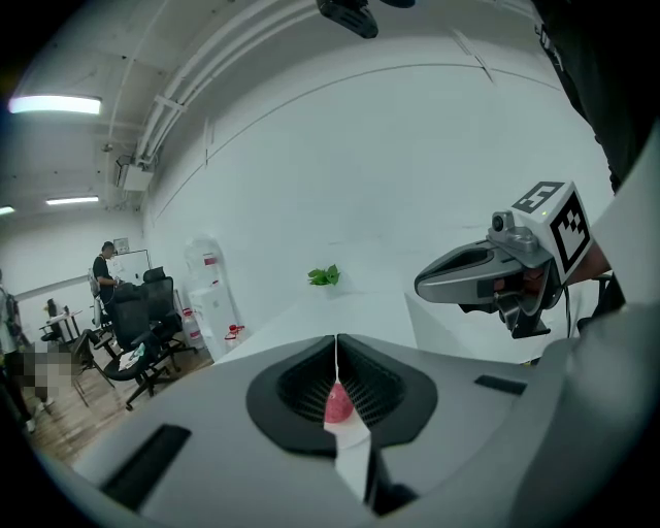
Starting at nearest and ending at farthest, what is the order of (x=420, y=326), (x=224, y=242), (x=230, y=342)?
(x=420, y=326)
(x=230, y=342)
(x=224, y=242)

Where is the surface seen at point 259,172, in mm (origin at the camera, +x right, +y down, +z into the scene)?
(-521, -651, 995)

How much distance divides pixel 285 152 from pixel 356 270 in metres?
0.91

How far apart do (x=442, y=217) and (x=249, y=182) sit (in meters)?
1.31

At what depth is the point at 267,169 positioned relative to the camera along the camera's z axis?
3.173 ft

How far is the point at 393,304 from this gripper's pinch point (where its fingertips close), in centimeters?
64.9

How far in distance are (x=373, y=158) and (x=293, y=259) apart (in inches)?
30.49

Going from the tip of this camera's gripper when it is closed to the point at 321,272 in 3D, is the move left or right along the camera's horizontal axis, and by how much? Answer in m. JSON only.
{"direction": "left", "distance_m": 0.060}

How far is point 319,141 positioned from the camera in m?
0.82

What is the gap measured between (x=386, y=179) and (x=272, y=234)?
79.2cm

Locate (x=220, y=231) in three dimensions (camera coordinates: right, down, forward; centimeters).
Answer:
(-100.4, -27.0, 123.3)

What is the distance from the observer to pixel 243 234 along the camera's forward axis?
113.3cm

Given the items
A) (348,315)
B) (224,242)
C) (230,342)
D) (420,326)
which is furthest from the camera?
(224,242)

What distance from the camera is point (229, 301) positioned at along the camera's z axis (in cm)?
130.0

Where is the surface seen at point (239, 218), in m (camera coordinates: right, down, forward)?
(-0.727, -0.346, 1.123)

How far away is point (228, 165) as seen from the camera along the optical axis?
1090mm

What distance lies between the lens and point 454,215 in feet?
2.14

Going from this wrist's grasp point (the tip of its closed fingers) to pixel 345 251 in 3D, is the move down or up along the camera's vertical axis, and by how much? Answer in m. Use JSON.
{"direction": "up", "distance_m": 0.110}

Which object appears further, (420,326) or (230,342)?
(230,342)

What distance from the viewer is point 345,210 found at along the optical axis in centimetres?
83.9

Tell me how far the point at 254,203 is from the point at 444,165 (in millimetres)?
1238

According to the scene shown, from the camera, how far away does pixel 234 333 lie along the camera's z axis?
113.0 cm

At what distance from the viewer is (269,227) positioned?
1.03 meters

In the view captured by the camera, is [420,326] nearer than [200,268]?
Yes

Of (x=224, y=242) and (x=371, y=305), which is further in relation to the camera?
(x=224, y=242)

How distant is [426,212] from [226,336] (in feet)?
5.46

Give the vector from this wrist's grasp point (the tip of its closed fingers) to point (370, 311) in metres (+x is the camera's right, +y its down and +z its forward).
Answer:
(0.169, 0.170, 0.539)
